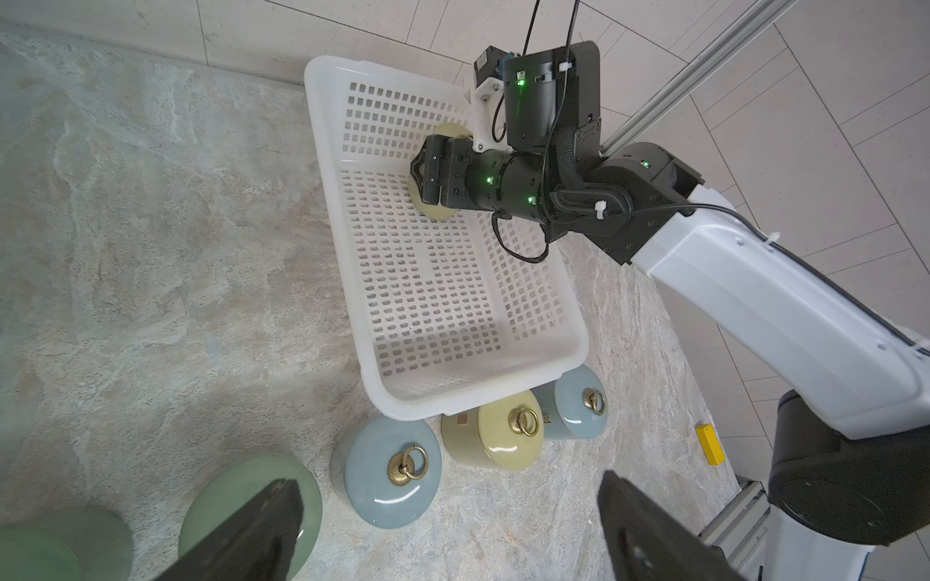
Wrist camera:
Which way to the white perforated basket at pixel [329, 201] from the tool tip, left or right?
Left.
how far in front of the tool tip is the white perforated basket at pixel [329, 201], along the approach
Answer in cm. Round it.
23 centimeters.
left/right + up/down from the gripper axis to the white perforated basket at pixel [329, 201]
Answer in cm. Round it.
Left by 11 centimeters and up by 3 centimeters.
